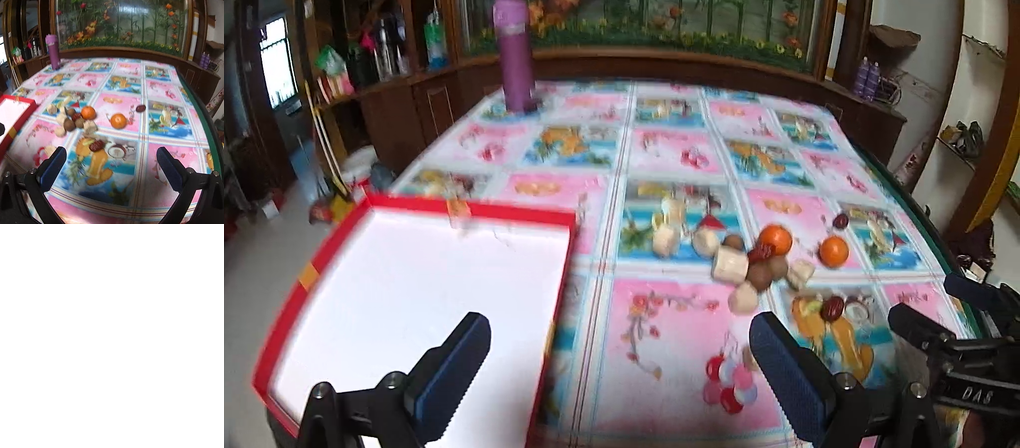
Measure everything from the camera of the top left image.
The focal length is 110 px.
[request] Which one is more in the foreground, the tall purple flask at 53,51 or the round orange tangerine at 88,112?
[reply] the round orange tangerine
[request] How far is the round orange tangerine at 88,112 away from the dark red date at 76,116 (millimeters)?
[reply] approximately 28 millimeters
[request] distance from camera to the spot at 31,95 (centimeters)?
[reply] approximately 34.4 centimeters
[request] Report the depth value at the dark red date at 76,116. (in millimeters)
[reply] approximately 229 millimeters
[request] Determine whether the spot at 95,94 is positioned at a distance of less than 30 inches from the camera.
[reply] yes
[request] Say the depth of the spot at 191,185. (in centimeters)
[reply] approximately 4.2 centimeters
